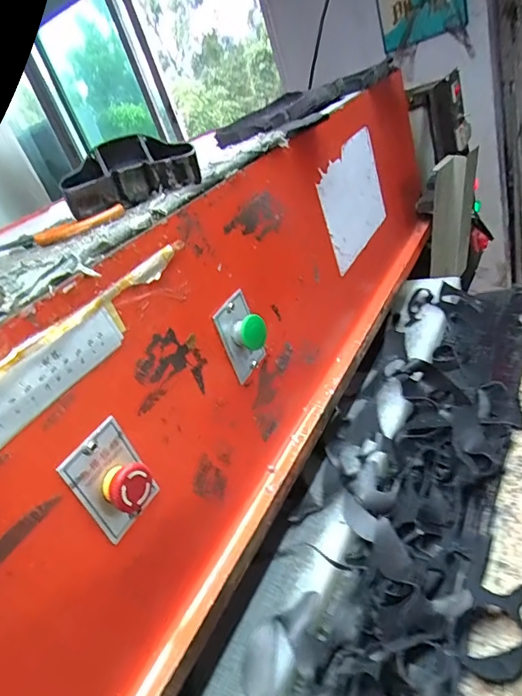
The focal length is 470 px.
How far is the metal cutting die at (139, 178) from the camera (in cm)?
46.9
